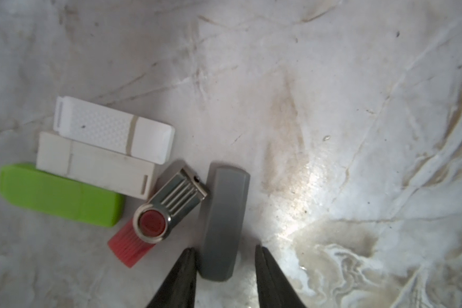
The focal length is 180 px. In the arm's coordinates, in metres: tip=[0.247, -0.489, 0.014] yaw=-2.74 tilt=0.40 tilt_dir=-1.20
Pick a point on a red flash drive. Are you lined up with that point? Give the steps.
Red flash drive: pixel (130, 246)
Going straight down, the gripper lands at: (227, 254)
Error right in the image ≈ -0.045 m
Error up in the image ≈ 0.012 m
Image right, in the arm's axes = (cos(yaw), sin(yaw)) = (cos(-2.74), sin(-2.74)) = (-0.920, -0.391)
Image up, in the arm's axes = (-sin(yaw), cos(yaw)) = (0.391, -0.920)
Move = error right · image right + error up · image up = -0.045 · (-0.920, -0.391) + 0.012 · (0.391, -0.920) = (0.046, 0.007) m
New position = tip + move = (0.247, -0.489) + (0.046, 0.007) = (0.293, -0.482) m
Distance to move = √(0.046² + 0.007²) = 0.047 m
Lined up (within 0.02 m)? 0.047 ≥ 0.02, so no
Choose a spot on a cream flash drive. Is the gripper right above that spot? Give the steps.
Cream flash drive: pixel (94, 164)
Going straight down, the gripper lands at: (227, 254)
Error right in the image ≈ -0.058 m
Error up in the image ≈ 0.047 m
Image right, in the arm's axes = (cos(yaw), sin(yaw)) = (cos(-2.74), sin(-2.74)) = (-0.920, -0.391)
Image up, in the arm's axes = (-sin(yaw), cos(yaw)) = (0.391, -0.920)
Move = error right · image right + error up · image up = -0.058 · (-0.920, -0.391) + 0.047 · (0.391, -0.920) = (0.072, -0.021) m
New position = tip + move = (0.247, -0.489) + (0.072, -0.021) = (0.319, -0.510) m
Distance to move = √(0.072² + (-0.021)²) = 0.075 m
Lined up (within 0.02 m)? 0.075 ≥ 0.02, so no
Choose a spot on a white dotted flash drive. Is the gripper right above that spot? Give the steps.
White dotted flash drive: pixel (108, 125)
Going straight down, the gripper lands at: (227, 254)
Error right in the image ≈ -0.051 m
Error up in the image ≈ 0.063 m
Image right, in the arm's axes = (cos(yaw), sin(yaw)) = (cos(-2.74), sin(-2.74)) = (-0.920, -0.391)
Image up, in the arm's axes = (-sin(yaw), cos(yaw)) = (0.391, -0.920)
Move = error right · image right + error up · image up = -0.051 · (-0.920, -0.391) + 0.063 · (0.391, -0.920) = (0.072, -0.038) m
New position = tip + move = (0.247, -0.489) + (0.072, -0.038) = (0.319, -0.527) m
Distance to move = √(0.072² + (-0.038)²) = 0.081 m
Lined up (within 0.02 m)? 0.081 ≥ 0.02, so no
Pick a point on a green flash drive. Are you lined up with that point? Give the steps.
Green flash drive: pixel (58, 194)
Going straight down, the gripper lands at: (227, 254)
Error right in the image ≈ -0.074 m
Error up in the image ≈ 0.035 m
Image right, in the arm's axes = (cos(yaw), sin(yaw)) = (cos(-2.74), sin(-2.74)) = (-0.920, -0.391)
Image up, in the arm's axes = (-sin(yaw), cos(yaw)) = (0.391, -0.920)
Move = error right · image right + error up · image up = -0.074 · (-0.920, -0.391) + 0.035 · (0.391, -0.920) = (0.082, -0.003) m
New position = tip + move = (0.247, -0.489) + (0.082, -0.003) = (0.329, -0.492) m
Distance to move = √(0.082² + (-0.003)²) = 0.082 m
Lined up (within 0.02 m)? 0.082 ≥ 0.02, so no
